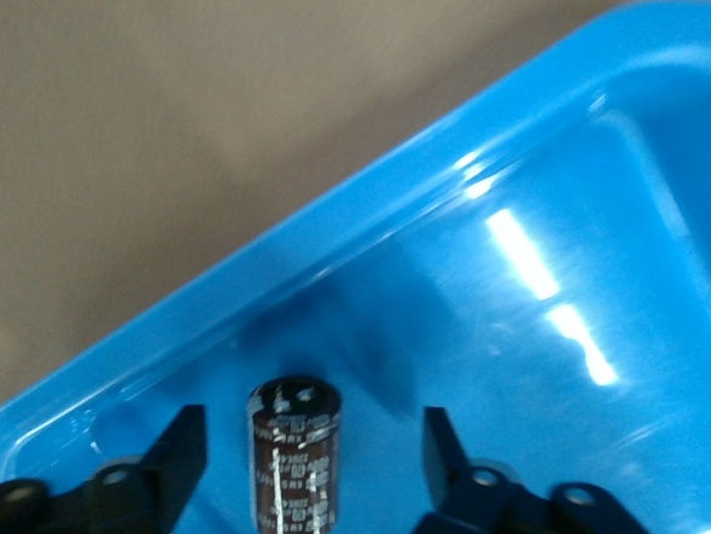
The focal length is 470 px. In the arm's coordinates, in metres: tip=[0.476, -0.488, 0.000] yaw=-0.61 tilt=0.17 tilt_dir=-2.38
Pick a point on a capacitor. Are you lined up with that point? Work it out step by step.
Capacitor: pixel (296, 457)
Where the gripper would land: (313, 440)
Offset right in the image ≈ -0.002 m
Offset up in the image ≈ 0.015 m (measured parallel to the ground, though from here the point appears below the landing spot)
Image right, in the arm's axes = (cos(yaw), sin(yaw)) = (cos(-0.61), sin(-0.61)) = (0.820, -0.573)
Image up, in the arm's axes = (-sin(yaw), cos(yaw)) = (0.573, 0.820)
Move = offset right * image right + offset up * image up = -0.002 * (0.820, -0.573) + 0.015 * (0.573, 0.820) = (0.007, 0.013) m
Target = tip + move = (0.476, -0.488) + (0.007, 0.013) = (0.483, -0.475) m
Distance to move = sqrt(0.007^2 + 0.013^2) = 0.015 m
Lined up (within 0.02 m)? 0.015 < 0.02, so yes
